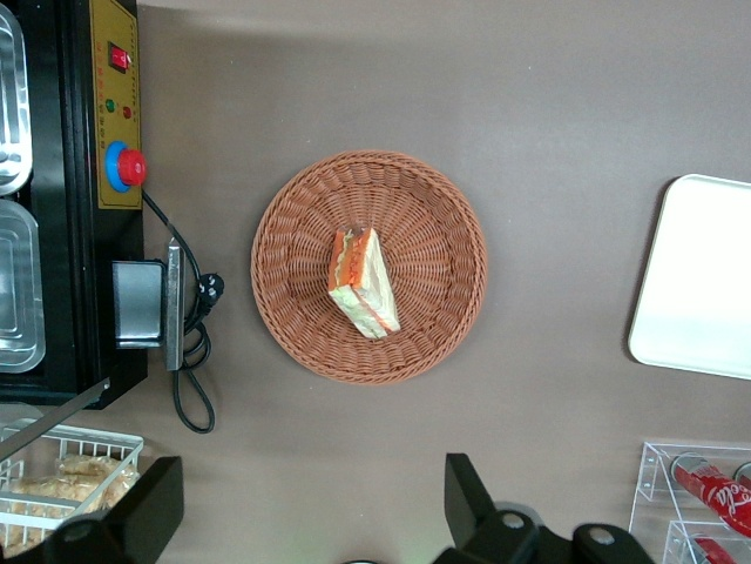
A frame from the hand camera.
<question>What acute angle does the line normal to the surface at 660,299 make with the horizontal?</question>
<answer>Approx. 89°</answer>
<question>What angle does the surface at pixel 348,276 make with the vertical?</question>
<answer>Approx. 29°</answer>
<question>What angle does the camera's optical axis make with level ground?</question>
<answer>Approx. 83°</answer>
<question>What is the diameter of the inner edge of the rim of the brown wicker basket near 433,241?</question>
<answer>Approx. 28 cm</answer>
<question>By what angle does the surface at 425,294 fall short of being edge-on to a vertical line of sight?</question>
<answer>Approx. 86°</answer>
